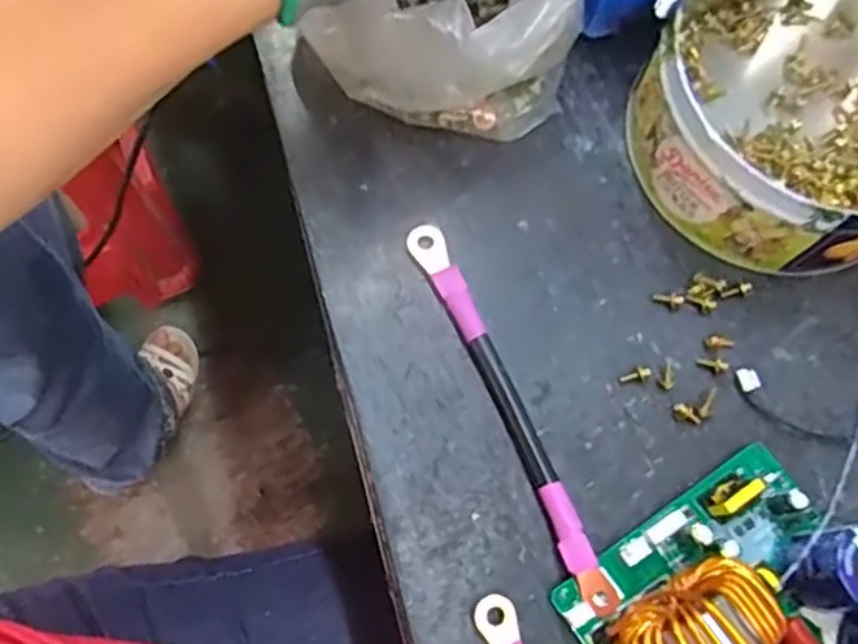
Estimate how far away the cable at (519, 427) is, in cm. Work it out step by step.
Edge pixels: (418, 227), (609, 615)
Physical span: about 19.8 cm
Span in pixels = sqrt((609 - 418)^2 + (615 - 227)^2) = 432 px
Focal length: about 790 px
Depth = focal length * physical span / span in pixels = 790 * 19.8 / 432 = 36.2 cm
